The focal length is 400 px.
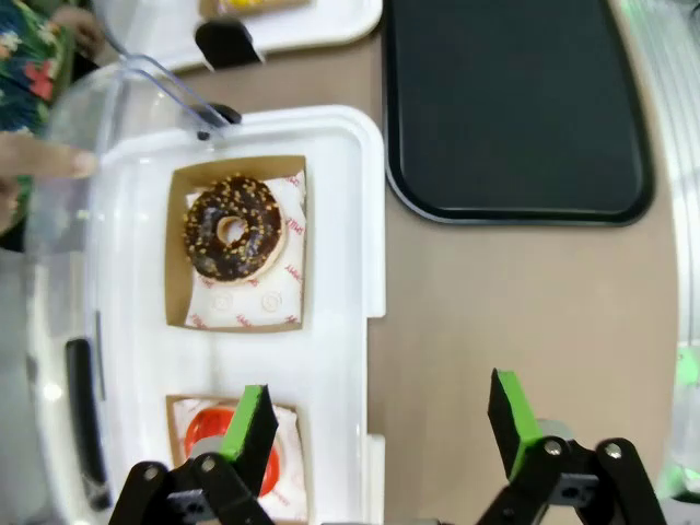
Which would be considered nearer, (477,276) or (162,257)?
(477,276)

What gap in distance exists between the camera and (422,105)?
0.339m

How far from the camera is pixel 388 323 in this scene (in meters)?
0.333

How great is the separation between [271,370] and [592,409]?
29.7 centimetres

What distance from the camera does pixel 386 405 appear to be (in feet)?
1.081

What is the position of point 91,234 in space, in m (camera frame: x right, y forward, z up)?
(-0.278, 0.364, 0.036)

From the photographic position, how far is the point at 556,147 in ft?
1.044

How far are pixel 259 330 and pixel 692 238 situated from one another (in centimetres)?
43.2

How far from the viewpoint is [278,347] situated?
1.121 feet

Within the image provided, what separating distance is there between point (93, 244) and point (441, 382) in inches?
14.82

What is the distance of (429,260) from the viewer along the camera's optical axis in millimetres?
331

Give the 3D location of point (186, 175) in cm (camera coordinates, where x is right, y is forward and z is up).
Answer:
(-15.3, 34.4, 8.7)

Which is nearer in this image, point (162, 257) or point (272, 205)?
point (272, 205)

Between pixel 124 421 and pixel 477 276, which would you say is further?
pixel 124 421

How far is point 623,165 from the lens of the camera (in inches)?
12.07

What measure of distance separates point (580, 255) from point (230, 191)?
31.1 centimetres

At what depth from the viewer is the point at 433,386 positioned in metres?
0.324

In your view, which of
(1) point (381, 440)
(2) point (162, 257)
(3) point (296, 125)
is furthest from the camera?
(2) point (162, 257)

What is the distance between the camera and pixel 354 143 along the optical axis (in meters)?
0.334

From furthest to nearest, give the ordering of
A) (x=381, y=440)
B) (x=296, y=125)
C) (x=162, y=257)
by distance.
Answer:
(x=162, y=257) → (x=296, y=125) → (x=381, y=440)

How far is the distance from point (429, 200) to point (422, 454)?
0.223 metres

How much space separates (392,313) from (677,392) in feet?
1.032

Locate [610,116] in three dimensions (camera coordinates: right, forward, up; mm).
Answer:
(257, 311, 150)
